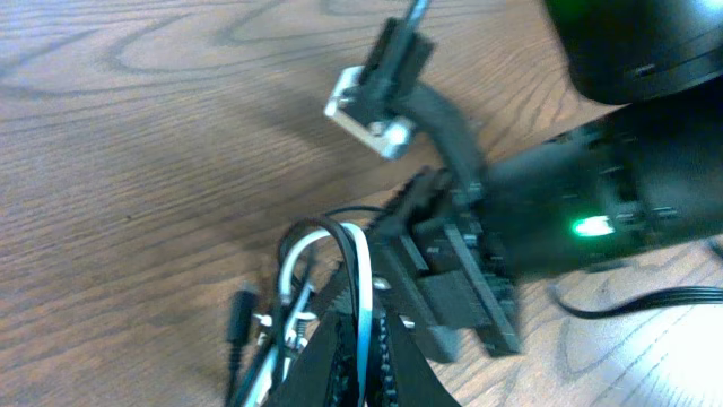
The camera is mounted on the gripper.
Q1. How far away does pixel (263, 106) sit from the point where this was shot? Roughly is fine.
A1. Close to 0.36 m.

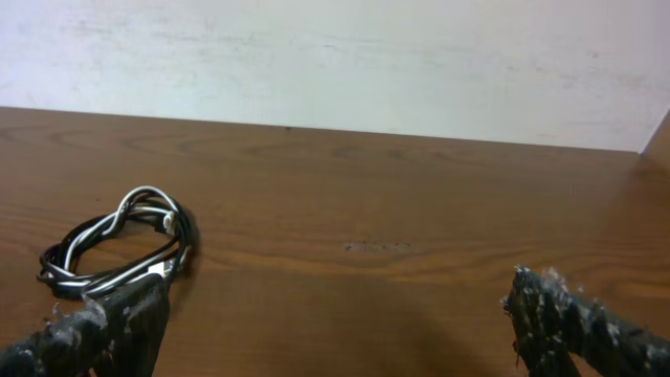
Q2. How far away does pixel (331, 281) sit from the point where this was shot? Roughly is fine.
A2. Close to 0.32 m.

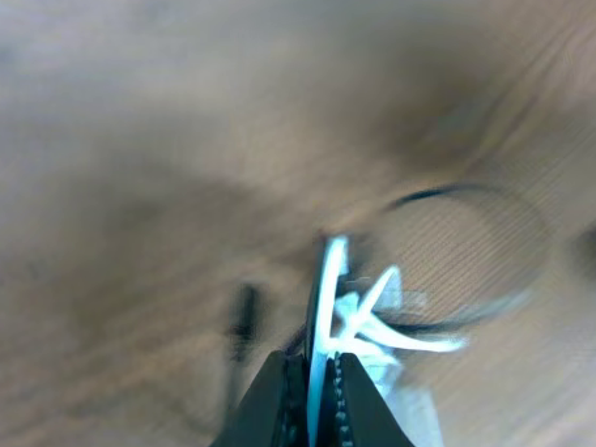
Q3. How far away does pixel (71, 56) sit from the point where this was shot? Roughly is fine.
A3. Close to 0.31 m.

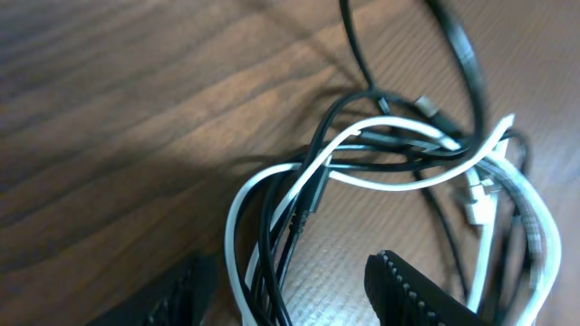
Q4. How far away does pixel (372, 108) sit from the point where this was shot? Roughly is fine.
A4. Close to 0.17 m.

